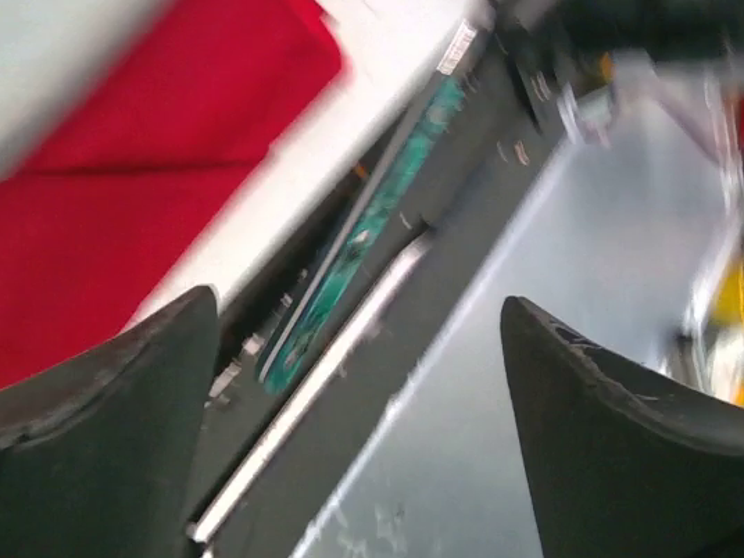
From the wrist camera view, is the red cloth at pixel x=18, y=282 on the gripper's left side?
yep

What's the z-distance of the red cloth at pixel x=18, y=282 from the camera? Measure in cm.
21.4

